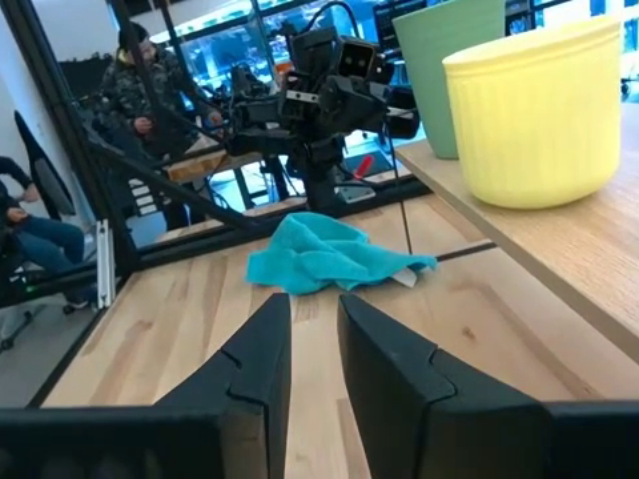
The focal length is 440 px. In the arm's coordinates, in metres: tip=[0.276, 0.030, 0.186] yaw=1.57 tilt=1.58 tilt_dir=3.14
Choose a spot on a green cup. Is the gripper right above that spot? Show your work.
Green cup: pixel (461, 24)
Spot straight below the gripper: below the image
Offset right in the image ≈ 0.141 m
Offset up in the image ≈ 0.257 m
Image right, in the arm's axes = (cos(yaw), sin(yaw)) = (cos(1.57), sin(1.57)) = (0.001, 1.000)
Image up, in the arm's axes = (-sin(yaw), cos(yaw)) = (-1.000, 0.001)
Move = offset right × image right + offset up × image up = 0.141 × (0.001, 1.000) + 0.257 × (-1.000, 0.001) = (-0.257, 0.141) m
New position = tip + move = (0.276, 0.030) + (-0.257, 0.141) = (0.019, 0.171) m
Distance to move = √((-0.257)² + 0.141²) = 0.293 m
Lined up (within 0.02 m)? 0.293 ≥ 0.02, so no
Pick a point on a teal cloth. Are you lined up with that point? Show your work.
Teal cloth: pixel (318, 254)
Spot straight below the gripper: below the image
Offset right in the image ≈ -0.009 m
Offset up in the image ≈ 0.394 m
Image right, in the arm's axes = (cos(yaw), sin(yaw)) = (cos(1.57), sin(1.57)) = (0.001, 1.000)
Image up, in the arm's axes = (-sin(yaw), cos(yaw)) = (-1.000, 0.001)
Move = offset right × image right + offset up × image up = -0.009 × (0.001, 1.000) + 0.394 × (-1.000, 0.001) = (-0.394, -0.009) m
New position = tip + move = (0.276, 0.030) + (-0.394, -0.009) = (-0.118, 0.021) m
Distance to move = √((-0.394)² + (-0.009)²) = 0.394 m
Lined up (within 0.02 m)? 0.394 ≥ 0.02, so no
